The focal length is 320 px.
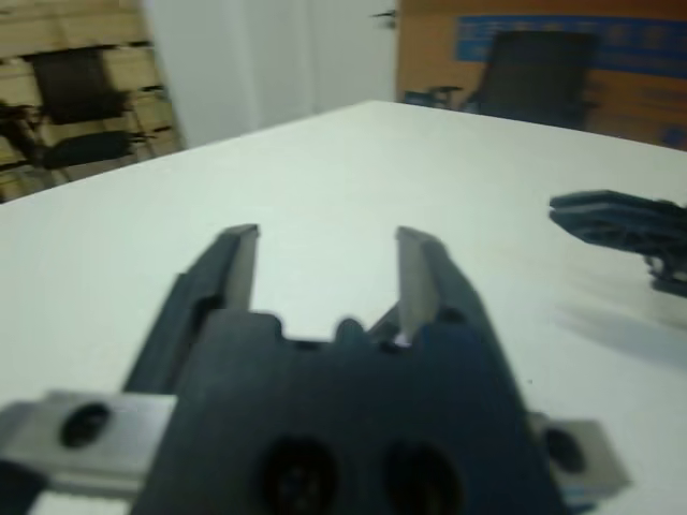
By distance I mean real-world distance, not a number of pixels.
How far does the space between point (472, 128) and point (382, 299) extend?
1.825ft

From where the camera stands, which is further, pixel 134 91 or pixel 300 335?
pixel 134 91

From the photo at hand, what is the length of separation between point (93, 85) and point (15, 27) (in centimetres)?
49.9

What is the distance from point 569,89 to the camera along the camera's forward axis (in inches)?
51.69

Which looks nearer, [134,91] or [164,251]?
[164,251]

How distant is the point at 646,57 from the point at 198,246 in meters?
2.097

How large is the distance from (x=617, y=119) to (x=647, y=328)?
77.04 inches

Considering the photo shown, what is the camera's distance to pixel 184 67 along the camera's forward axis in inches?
88.46

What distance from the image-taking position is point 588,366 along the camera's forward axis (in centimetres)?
19.7

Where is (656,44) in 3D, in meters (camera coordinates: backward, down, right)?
(-1.311, -0.961, 1.468)

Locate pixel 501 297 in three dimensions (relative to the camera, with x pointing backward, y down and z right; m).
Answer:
(-0.251, 0.030, 0.138)

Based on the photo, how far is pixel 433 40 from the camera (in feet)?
6.449

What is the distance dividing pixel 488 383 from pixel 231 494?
0.143ft

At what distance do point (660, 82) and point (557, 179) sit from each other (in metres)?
1.682

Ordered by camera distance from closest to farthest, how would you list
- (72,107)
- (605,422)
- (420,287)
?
(420,287), (605,422), (72,107)

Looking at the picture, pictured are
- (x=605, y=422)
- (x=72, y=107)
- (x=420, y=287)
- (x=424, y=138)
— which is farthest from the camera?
(x=72, y=107)

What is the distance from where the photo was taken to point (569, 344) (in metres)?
0.211

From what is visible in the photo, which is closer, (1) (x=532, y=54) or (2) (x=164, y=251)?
(2) (x=164, y=251)

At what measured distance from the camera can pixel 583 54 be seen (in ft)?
4.125

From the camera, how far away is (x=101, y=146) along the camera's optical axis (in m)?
1.803

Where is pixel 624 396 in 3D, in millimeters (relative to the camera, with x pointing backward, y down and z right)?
(-179, 80, 173)

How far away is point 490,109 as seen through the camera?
1538 millimetres

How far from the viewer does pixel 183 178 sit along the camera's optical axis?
0.504 m
